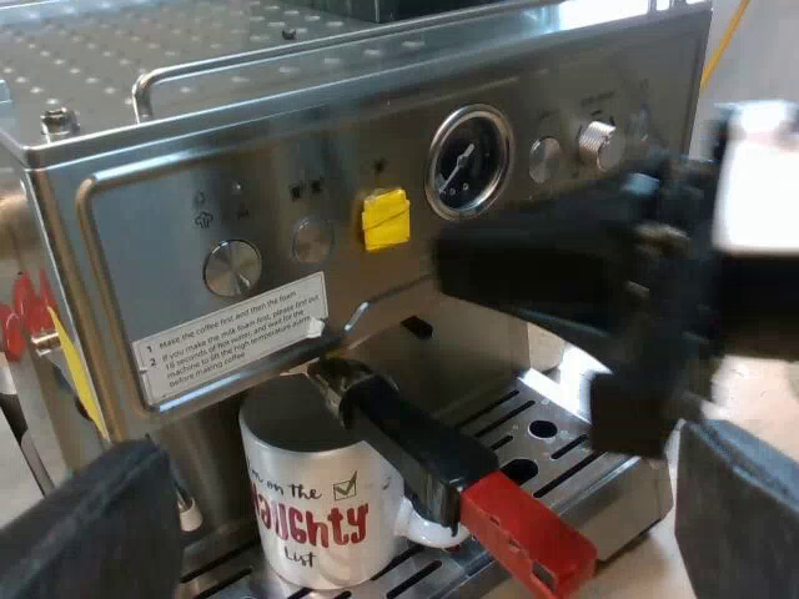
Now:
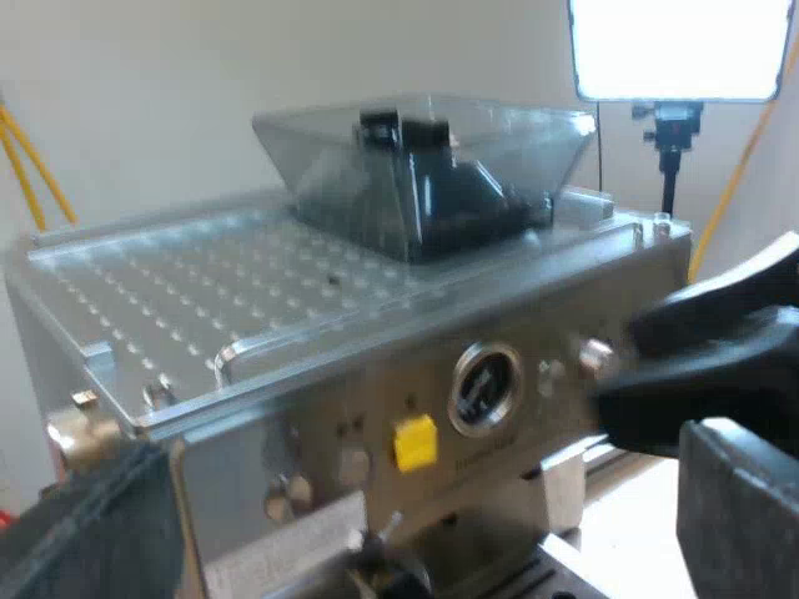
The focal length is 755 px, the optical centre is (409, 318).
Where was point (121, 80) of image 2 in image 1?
out of view
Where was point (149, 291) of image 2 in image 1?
[64, 45]
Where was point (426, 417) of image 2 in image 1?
[398, 189]
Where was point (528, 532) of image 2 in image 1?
[507, 366]
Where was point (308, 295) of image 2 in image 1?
[256, 46]
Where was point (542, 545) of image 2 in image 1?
[522, 379]
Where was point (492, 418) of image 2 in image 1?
[475, 201]
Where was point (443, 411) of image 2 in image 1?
[419, 185]
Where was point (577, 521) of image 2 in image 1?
[557, 362]
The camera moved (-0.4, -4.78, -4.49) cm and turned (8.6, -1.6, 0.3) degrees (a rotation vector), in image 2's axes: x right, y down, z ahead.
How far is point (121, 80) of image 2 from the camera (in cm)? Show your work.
Same point in image 1: out of view, so can't triangulate
Depth ≈ 68.7 cm
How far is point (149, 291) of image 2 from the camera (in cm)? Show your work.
Same point in image 1: (64, 45)
Lens distortion: small
With the camera's turn undone = (64, 45) rotated by (-8.6, 1.6, -0.3) degrees = (101, 171)
Parallax in y = 171 - 291 = -120 px
Pixels from centre = 171 - 318 = -147 px
Depth = (focal length · move down - pixels from centre · move ahead) / parallax = (755 · (-4.78) - (-147) · (-4.49)) / (-120) = (-3608.9 - 660.03) / (-120) = -4268.93 / (-120) = 35.6 cm
